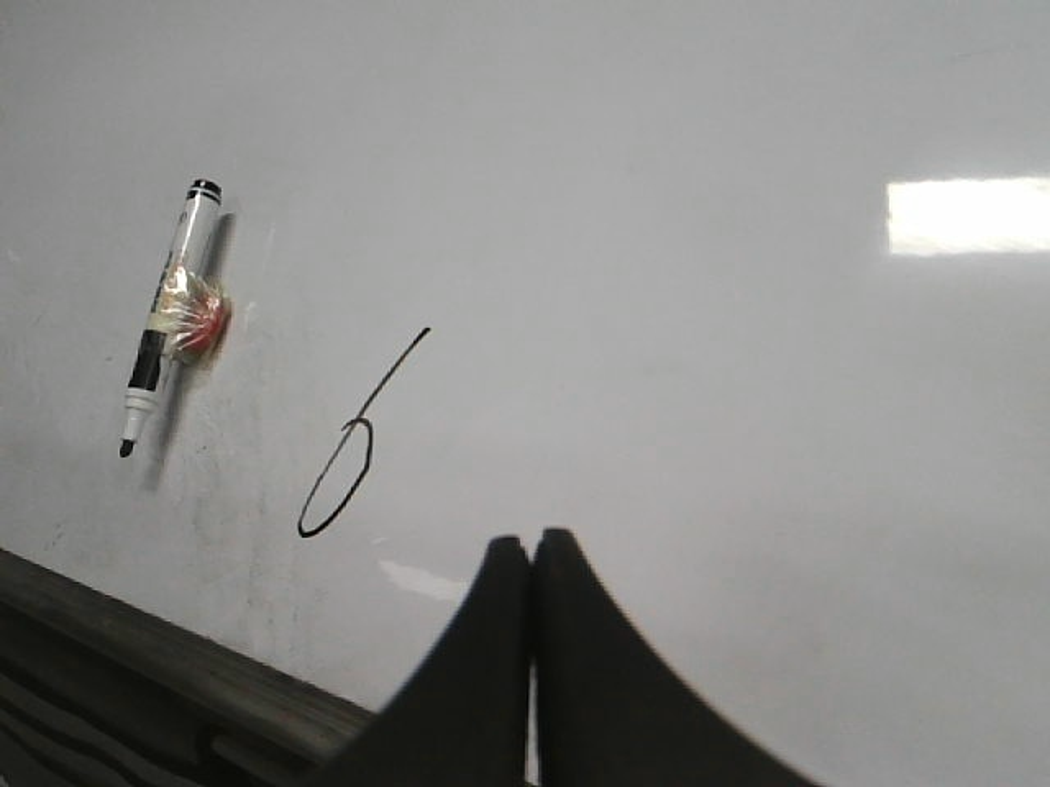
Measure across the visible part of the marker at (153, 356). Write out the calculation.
Real size ≈ 14.1 cm
Edges: (122, 456), (209, 181)
Size in pixels = √((209 − 122)² + (456 − 181)²) = 288 px
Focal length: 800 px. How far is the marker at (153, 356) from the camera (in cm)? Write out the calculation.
Distance from the camera = focal length × real size / size in pixels = 800 × 14.1 / 288 = 39.2 cm
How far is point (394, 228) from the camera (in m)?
0.352
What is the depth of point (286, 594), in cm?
31.7
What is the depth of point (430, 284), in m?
0.330
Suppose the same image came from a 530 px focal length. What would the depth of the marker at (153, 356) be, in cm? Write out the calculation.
Distance from the camera = focal length × real size / size in pixels = 530 × 14.1 / 288 = 25.9 cm
